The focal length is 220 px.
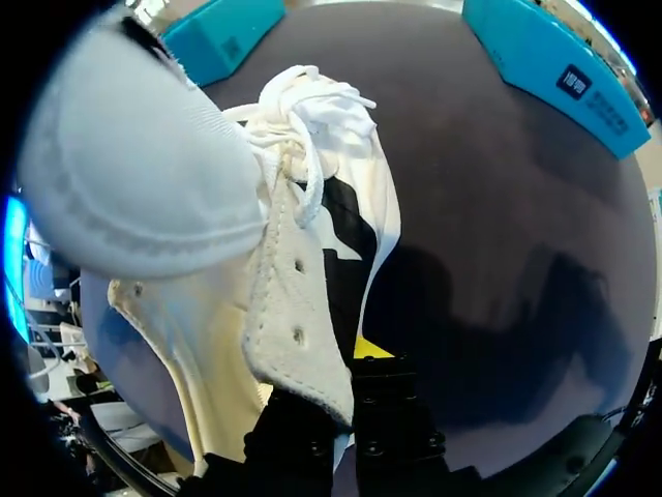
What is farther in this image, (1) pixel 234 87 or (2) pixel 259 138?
(1) pixel 234 87

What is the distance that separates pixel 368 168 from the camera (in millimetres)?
105

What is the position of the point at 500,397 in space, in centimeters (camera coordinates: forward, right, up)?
(13.3, 14.6, -13.4)

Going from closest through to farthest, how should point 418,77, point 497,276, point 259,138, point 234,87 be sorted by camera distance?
1. point 259,138
2. point 497,276
3. point 418,77
4. point 234,87

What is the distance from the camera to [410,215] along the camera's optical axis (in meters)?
0.16

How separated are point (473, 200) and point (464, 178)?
0.02 meters

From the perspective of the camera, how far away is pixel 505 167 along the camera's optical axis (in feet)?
0.51

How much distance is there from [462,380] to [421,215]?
14.4 cm

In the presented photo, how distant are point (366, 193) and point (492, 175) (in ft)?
0.47

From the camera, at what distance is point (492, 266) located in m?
0.15

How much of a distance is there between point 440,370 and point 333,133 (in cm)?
18.2

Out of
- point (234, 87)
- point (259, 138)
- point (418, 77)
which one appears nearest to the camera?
point (259, 138)

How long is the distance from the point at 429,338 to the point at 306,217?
0.13 meters

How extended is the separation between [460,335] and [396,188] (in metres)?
0.13

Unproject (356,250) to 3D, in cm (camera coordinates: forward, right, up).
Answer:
(9.9, 0.5, 0.2)

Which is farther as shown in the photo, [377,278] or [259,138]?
[377,278]

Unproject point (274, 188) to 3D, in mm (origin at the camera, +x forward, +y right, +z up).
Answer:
(84, -29, 27)

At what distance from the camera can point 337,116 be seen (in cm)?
9.5

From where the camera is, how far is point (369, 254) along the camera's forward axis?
0.10m

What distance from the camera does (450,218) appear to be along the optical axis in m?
0.16

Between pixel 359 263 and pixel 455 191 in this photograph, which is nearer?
pixel 359 263

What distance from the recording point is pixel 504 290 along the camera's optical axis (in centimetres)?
14.6

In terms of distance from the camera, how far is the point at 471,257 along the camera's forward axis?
154 mm
